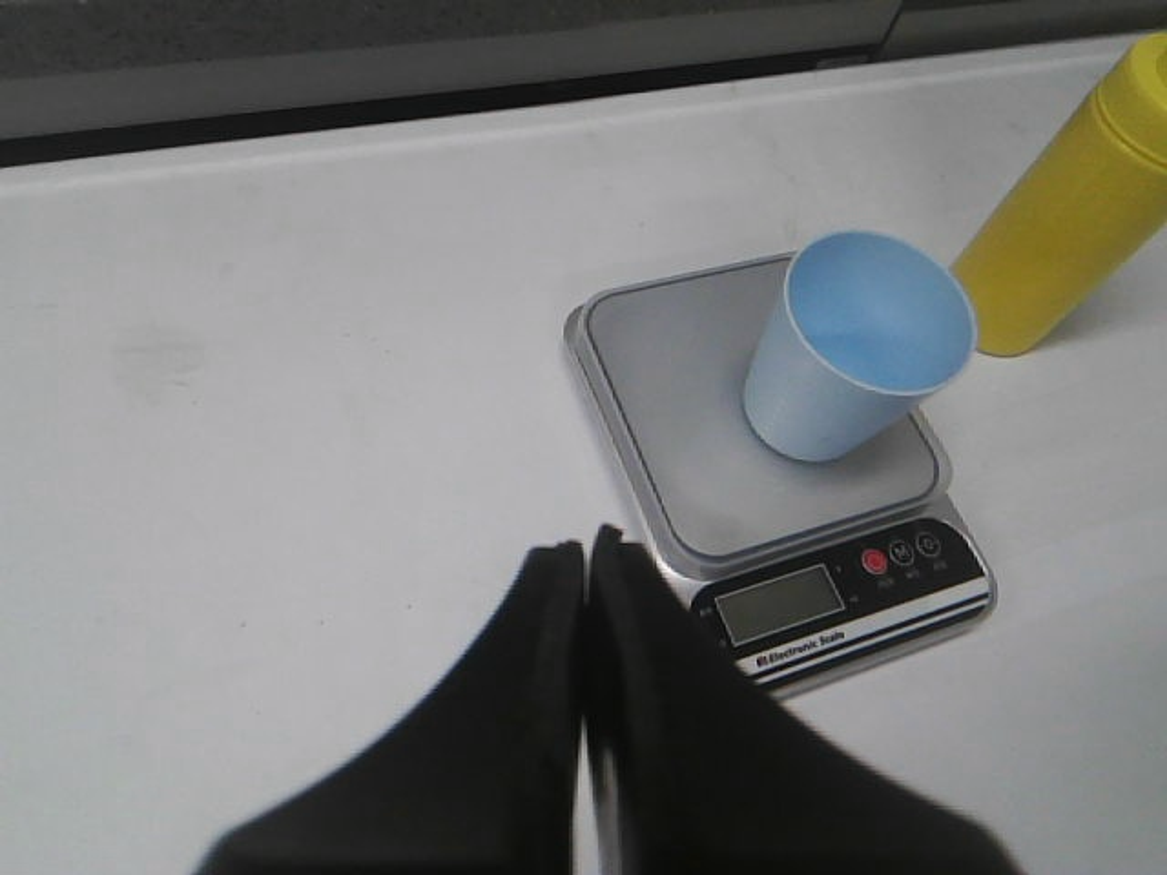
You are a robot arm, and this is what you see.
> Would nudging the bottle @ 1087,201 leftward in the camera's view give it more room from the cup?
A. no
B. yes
A.
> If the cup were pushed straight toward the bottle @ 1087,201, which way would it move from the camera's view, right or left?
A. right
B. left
A.
